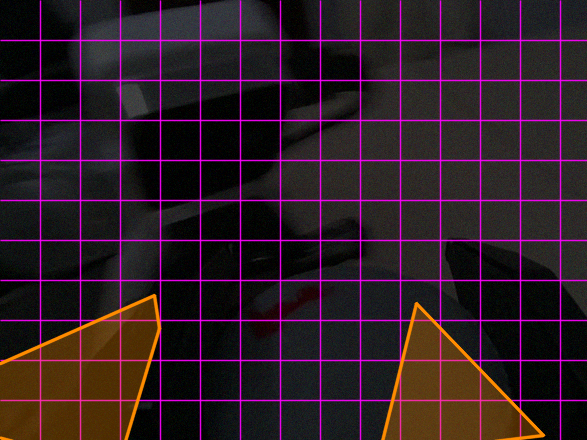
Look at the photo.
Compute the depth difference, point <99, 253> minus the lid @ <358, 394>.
~17.9cm
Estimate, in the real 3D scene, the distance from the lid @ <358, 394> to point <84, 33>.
~10.1cm
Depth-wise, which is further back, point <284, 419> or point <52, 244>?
point <52, 244>
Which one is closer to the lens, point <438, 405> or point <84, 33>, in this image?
point <438, 405>
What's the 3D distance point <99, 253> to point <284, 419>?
~20.7cm
